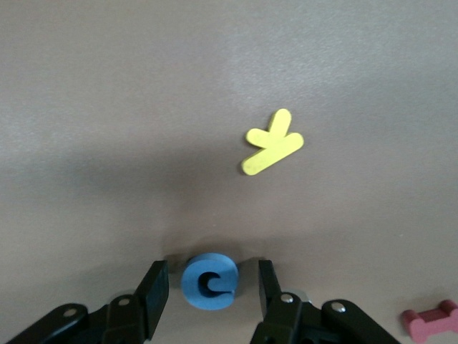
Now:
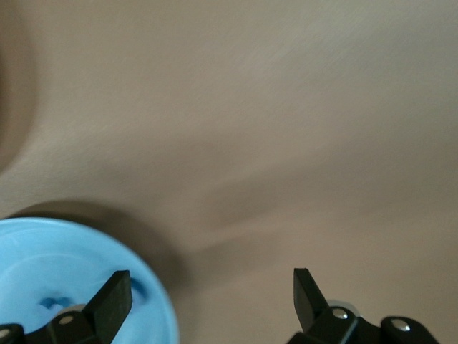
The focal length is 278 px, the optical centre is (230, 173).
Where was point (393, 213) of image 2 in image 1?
[89, 237]
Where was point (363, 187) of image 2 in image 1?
[39, 189]
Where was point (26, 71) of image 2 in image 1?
out of view
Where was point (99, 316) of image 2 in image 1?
on the gripper
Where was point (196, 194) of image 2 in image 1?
out of view
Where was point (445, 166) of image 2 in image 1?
[163, 178]
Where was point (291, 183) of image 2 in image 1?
out of view
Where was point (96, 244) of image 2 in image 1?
out of view
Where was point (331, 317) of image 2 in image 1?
on the gripper
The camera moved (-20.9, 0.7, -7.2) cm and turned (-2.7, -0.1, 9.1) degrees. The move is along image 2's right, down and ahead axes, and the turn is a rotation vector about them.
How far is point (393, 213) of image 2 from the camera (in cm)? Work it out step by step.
Match in image 1: (89, 237)
Lens distortion: small
Without the rotation = (89, 237) rotated by (2.7, 0.1, -9.1) degrees = (102, 244)
Parallax in x = 102 − 393 = -291 px
Pixels from centre = 102 − 230 = -128 px
Depth = (focal length × move right − pixels from centre × move ahead) ÷ parallax = (278 × (-20.9) − (-128) × (-7.2)) ÷ (-291) = (-5810.2 − 921.6) ÷ (-291) = -6731.8 ÷ (-291) = 23.1 cm
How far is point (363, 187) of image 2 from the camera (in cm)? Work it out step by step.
Match in image 1: (39, 189)
Lens distortion: small
Without the rotation = (39, 189) rotated by (2.7, 0.1, -9.1) degrees = (44, 206)
Parallax in x = 44 − 363 = -319 px
Pixels from centre = 44 − 230 = -186 px
Depth = (focal length × move right − pixels from centre × move ahead) ÷ parallax = (278 × (-20.9) − (-186) × (-7.2)) ÷ (-319) = (-5810.2 − 1339.2) ÷ (-319) = -7149.4 ÷ (-319) = 22.4 cm
